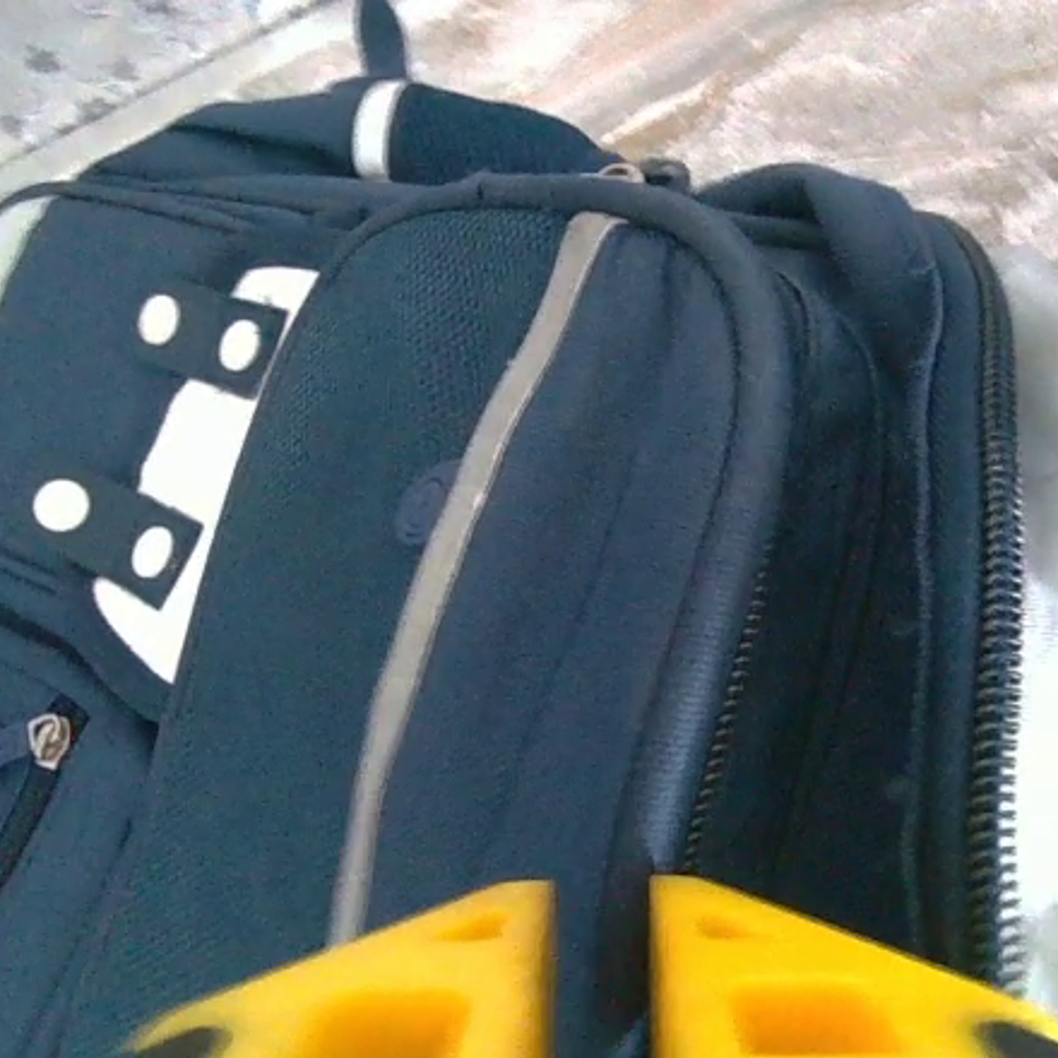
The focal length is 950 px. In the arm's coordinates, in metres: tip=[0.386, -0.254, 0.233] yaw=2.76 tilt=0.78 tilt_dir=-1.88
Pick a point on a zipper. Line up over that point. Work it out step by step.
Zipper: at (37, 744)
Going straight down, the gripper lands at: (595, 933)
Gap right in the picture: about -0.162 m
Gap up in the picture: about 0.043 m
Picture right, in the arm's axes = (cos(yaw), sin(yaw)) = (cos(2.76), sin(2.76)) = (-0.928, 0.372)
Picture up, in the arm's axes = (-sin(yaw), cos(yaw)) = (-0.372, -0.928)
Move = gap right * picture right + gap up * picture up = -0.162 * (-0.928, 0.372) + 0.043 * (-0.372, -0.928) = (0.134, -0.100) m
Goal = tip + move = (0.386, -0.254) + (0.134, -0.100) = (0.520, -0.354) m
Distance to move = sqrt(0.134^2 + (-0.100)^2) = 0.167 m
Lined up already (within 0.02 m)? 0.167 >= 0.02, so no
